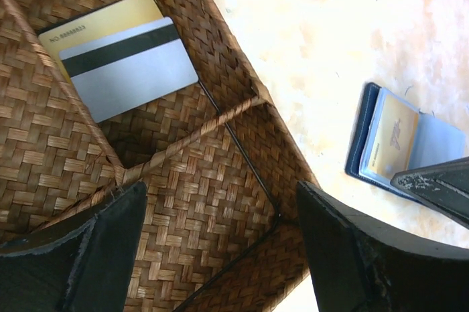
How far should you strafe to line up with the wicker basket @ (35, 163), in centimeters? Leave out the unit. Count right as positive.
-12.7
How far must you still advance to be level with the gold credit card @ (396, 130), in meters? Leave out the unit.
0.132
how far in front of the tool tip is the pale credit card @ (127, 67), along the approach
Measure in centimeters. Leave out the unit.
10.2
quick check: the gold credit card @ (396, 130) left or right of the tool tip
right
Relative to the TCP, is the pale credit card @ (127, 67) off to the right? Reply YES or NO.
NO
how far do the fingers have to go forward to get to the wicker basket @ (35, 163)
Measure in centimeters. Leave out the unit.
3.9
